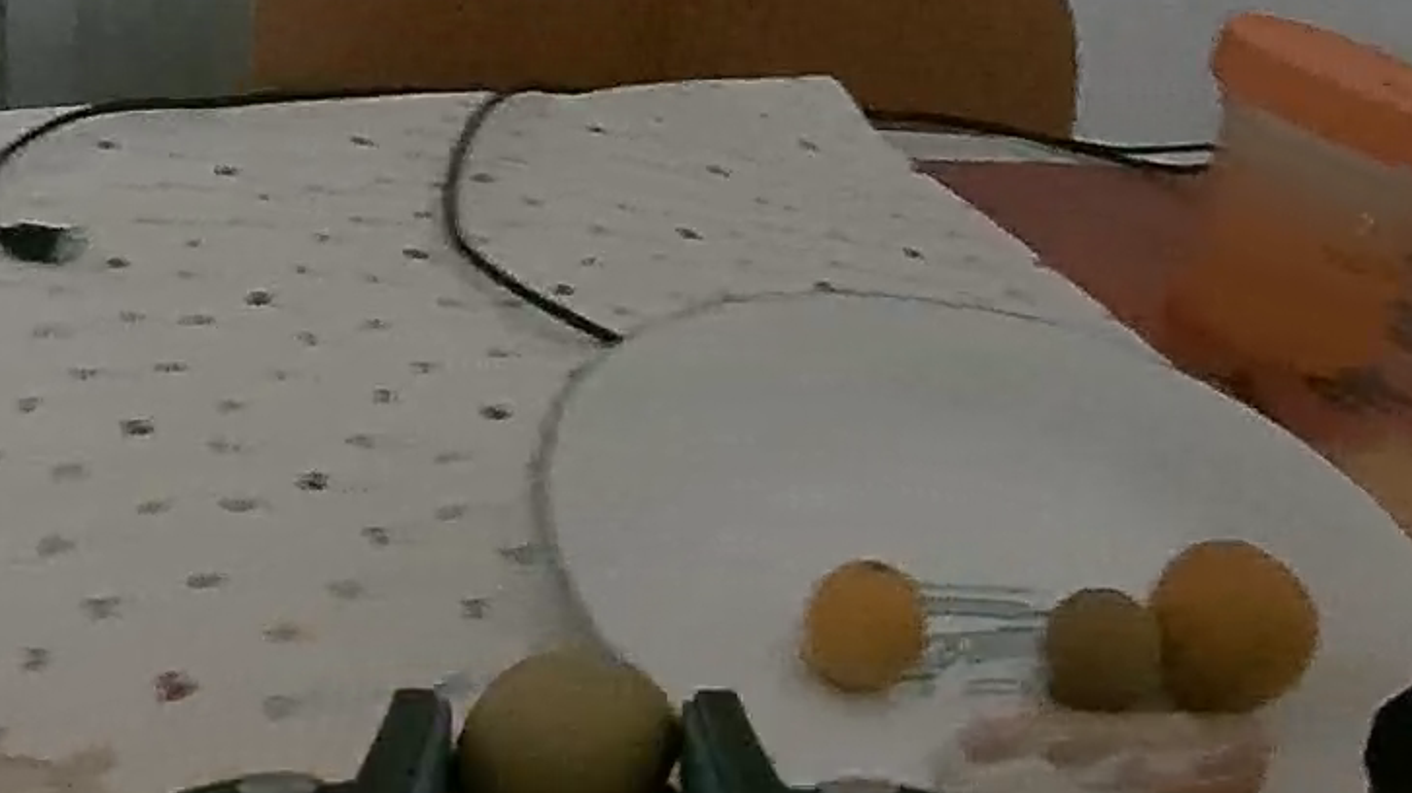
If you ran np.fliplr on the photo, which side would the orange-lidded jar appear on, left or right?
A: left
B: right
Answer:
A
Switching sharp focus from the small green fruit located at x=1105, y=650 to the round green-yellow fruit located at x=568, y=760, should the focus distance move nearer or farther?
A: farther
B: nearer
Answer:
B
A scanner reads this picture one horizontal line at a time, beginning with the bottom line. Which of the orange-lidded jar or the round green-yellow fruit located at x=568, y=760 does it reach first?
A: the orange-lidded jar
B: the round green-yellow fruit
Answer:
B
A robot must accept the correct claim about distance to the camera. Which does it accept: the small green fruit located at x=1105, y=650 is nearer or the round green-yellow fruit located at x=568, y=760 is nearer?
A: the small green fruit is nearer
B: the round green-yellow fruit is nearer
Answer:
B
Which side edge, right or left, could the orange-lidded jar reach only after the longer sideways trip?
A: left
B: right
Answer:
A
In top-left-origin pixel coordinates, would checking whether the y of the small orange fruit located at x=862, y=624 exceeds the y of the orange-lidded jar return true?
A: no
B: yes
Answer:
B
